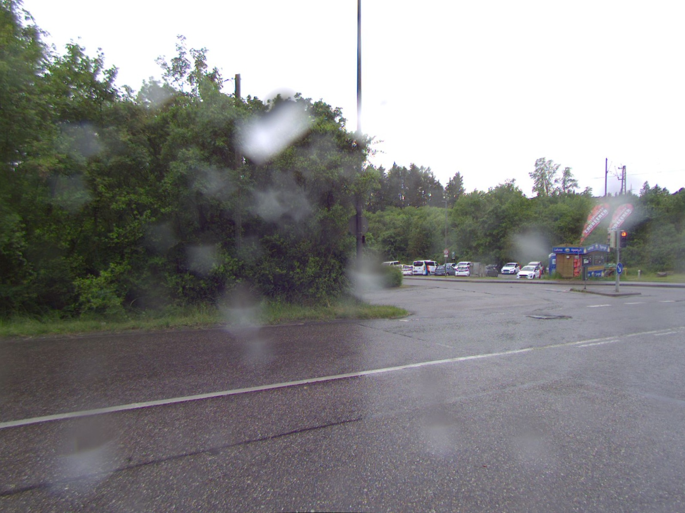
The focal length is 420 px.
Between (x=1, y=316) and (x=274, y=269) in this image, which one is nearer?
(x=1, y=316)

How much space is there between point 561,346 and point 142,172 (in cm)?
1067

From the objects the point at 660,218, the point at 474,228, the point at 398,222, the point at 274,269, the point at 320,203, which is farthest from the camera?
the point at 398,222

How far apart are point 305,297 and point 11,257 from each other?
6.54m

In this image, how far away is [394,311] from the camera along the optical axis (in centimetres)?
1210

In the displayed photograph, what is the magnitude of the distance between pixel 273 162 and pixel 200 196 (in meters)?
2.10

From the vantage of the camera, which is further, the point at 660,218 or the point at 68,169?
the point at 660,218

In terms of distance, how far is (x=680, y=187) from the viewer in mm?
55277

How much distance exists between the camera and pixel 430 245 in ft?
243

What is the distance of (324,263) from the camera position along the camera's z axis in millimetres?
11624

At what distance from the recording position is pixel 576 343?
773 cm

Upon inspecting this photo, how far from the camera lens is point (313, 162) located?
1020 centimetres

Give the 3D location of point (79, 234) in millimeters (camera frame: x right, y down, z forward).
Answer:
(-6147, -484, 9597)

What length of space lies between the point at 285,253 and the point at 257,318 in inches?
95.8

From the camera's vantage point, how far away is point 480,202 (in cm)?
7533

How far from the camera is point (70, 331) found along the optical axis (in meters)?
7.35

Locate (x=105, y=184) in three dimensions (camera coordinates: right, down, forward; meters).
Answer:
(-5.93, -1.73, 10.28)

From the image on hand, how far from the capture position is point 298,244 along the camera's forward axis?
37.4 feet

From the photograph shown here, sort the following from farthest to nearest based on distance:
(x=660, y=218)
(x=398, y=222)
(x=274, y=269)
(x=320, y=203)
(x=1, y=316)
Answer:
(x=398, y=222), (x=660, y=218), (x=320, y=203), (x=274, y=269), (x=1, y=316)

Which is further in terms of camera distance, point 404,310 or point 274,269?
point 404,310

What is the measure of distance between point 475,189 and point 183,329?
77.0 m

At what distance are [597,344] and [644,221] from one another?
58.6 metres

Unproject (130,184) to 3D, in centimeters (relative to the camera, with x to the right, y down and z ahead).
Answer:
(-546, -179, 1064)
